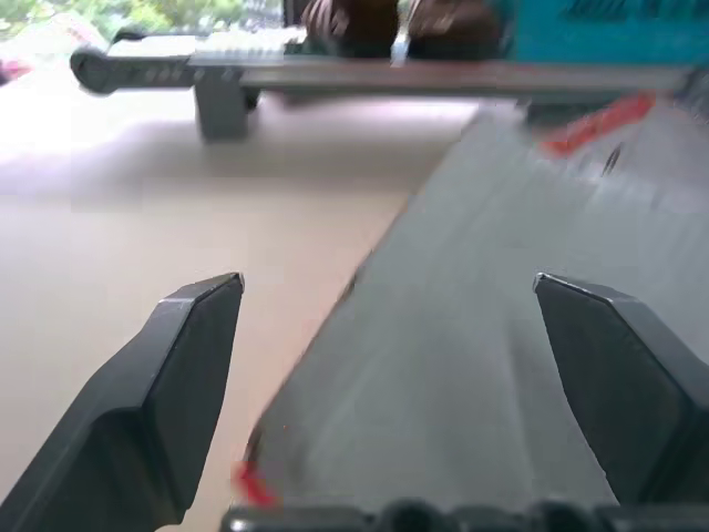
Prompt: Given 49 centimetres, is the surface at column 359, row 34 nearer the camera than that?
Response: Yes.

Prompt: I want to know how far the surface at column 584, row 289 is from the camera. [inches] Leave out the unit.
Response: 3.3

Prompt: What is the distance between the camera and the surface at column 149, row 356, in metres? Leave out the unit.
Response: 0.066

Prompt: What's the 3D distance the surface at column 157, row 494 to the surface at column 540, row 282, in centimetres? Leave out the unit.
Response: 9.0

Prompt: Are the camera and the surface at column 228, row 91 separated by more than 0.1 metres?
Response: Yes.

